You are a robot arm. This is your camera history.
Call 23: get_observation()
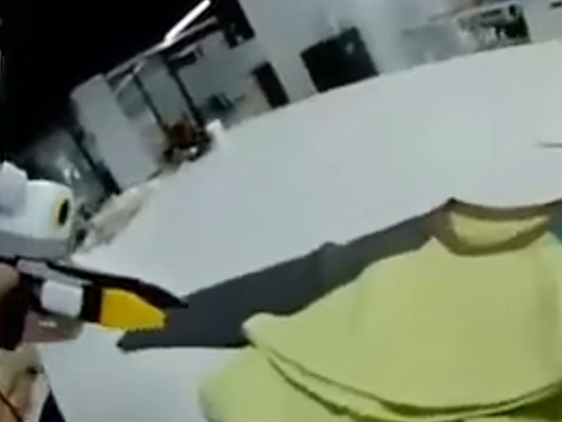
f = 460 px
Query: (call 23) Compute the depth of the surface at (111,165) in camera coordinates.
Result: about 5846 mm
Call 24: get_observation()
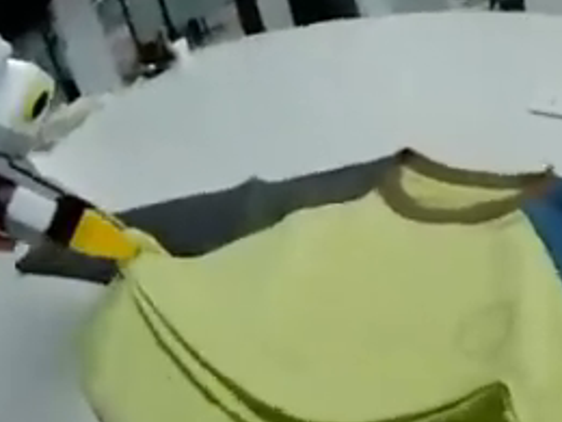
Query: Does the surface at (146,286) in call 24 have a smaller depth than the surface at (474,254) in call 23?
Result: yes
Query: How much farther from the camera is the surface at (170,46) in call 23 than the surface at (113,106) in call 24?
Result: 4214 mm
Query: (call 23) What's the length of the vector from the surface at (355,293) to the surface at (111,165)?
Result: about 5983 mm
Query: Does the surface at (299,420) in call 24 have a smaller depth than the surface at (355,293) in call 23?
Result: yes
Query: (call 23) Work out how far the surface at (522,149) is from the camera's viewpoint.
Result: about 479 mm
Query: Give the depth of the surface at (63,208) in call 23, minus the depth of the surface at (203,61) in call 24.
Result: -1024 mm
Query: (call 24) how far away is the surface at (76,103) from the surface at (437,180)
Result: about 1372 mm
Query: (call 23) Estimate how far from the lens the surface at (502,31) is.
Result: about 3858 mm
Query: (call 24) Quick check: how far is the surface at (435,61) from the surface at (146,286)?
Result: about 528 mm
